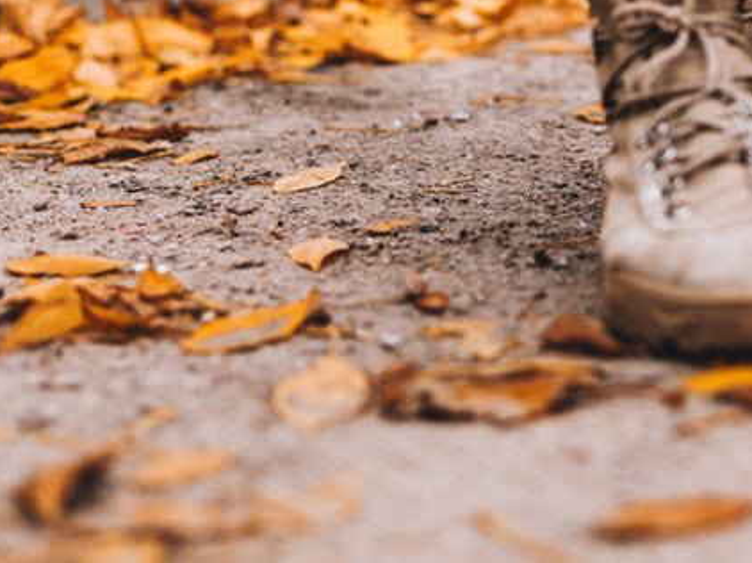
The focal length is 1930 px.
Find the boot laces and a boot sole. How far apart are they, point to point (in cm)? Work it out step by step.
Boot laces: pixel (688, 109), depth ~ 92.4 cm
Boot sole: pixel (715, 318), depth ~ 84.3 cm
Gap in the image plane ~ 8.8 cm
Depth gap = 92.4 - 84.3 = 8.1 cm
Distance = sqrt(gap in the image plane**2 + depth gap**2) = sqrt(8.8**2 + 8.1**2) = 12.0 cm
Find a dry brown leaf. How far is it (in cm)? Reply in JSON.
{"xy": [485, 389], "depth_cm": 81.8}
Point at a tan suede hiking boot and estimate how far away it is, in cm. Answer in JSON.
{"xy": [694, 159], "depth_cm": 90.5}
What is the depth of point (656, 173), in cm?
91.4
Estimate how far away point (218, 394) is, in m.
0.828
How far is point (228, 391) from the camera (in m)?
0.832
